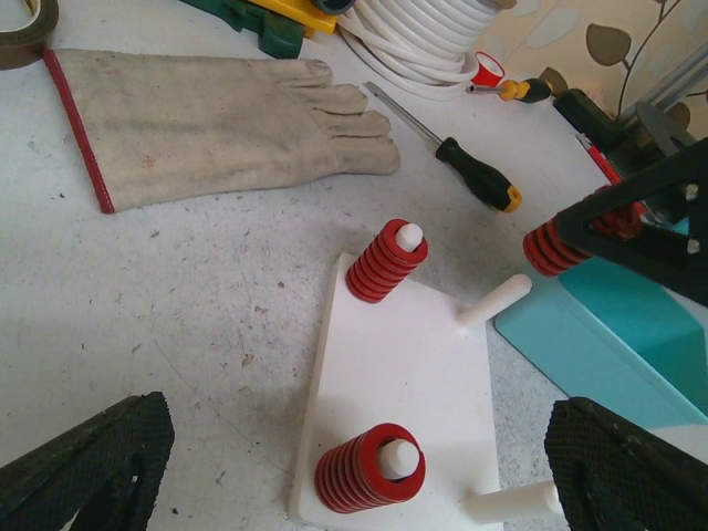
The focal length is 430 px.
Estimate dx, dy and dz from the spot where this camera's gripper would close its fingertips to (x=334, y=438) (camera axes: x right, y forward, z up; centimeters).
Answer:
(-1.4, 12.4, -5.2)

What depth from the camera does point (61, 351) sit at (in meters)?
0.195

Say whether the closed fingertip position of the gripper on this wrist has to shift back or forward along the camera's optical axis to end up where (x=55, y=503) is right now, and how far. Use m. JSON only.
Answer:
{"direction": "back", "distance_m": 0.034}

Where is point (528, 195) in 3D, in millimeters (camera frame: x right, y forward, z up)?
(190, 489, 86)

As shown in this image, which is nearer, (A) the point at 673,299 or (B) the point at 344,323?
(B) the point at 344,323

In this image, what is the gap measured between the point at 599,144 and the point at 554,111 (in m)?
0.088

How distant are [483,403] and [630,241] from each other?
138 millimetres

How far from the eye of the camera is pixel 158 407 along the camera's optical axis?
0.090 meters

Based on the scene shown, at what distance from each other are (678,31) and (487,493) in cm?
89.3

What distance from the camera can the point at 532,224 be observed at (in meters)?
0.459

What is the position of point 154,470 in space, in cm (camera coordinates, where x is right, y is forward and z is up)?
(-4.3, 8.9, -4.2)

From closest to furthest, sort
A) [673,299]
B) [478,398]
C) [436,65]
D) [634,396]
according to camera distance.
1. [478,398]
2. [634,396]
3. [673,299]
4. [436,65]

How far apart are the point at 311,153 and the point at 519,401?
235mm

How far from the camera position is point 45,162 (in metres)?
0.241

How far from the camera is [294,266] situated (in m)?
0.283

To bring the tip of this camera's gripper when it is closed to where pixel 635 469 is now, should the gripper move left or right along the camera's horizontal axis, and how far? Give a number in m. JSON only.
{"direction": "right", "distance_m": 0.042}

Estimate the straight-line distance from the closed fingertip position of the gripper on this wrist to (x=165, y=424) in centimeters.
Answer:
4.4

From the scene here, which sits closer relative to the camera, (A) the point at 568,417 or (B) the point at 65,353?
(A) the point at 568,417

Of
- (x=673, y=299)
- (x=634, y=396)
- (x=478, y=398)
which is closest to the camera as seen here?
(x=478, y=398)

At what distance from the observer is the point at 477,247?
1.278 ft

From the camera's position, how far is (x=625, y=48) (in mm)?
769

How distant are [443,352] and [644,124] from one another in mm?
591

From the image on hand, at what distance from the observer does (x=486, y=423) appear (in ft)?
0.897

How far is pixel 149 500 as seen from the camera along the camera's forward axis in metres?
0.087

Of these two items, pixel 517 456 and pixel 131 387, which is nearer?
pixel 131 387

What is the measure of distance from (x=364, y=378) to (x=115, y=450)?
0.595 feet

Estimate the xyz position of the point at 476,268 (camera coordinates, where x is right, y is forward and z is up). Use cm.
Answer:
(9.9, 37.3, 0.2)
